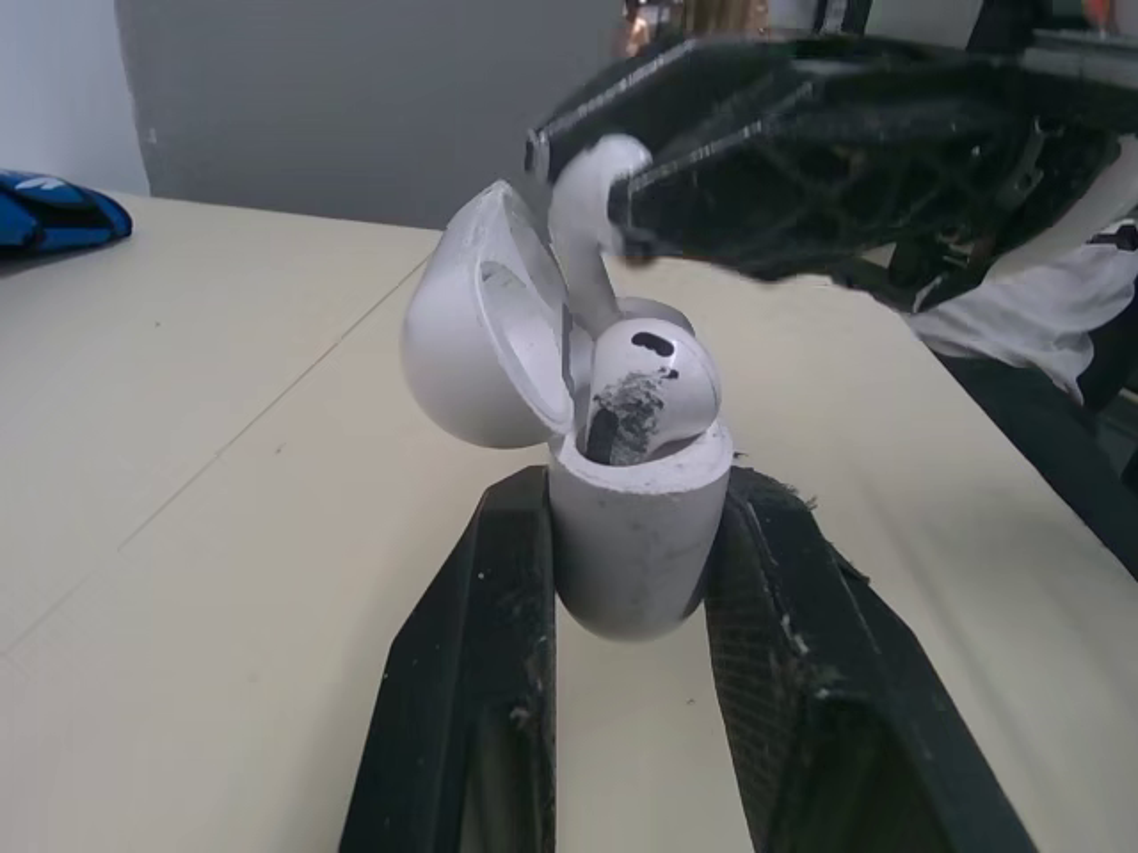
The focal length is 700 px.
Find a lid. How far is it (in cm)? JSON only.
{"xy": [466, 320], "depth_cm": 6.9}
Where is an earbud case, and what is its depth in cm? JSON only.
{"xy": [637, 571], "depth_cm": 7.5}
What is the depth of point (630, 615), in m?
0.080
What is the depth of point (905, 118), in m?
0.091
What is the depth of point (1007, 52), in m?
0.112
